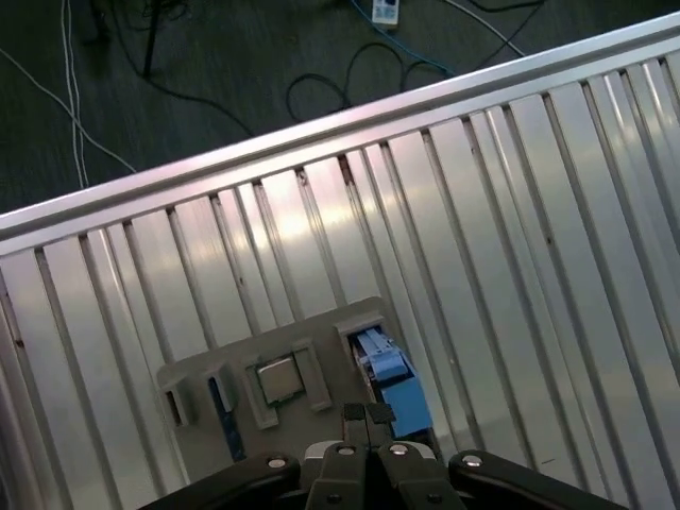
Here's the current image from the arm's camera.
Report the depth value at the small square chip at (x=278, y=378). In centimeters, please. 35.4
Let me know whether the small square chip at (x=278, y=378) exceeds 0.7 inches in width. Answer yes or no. Yes.
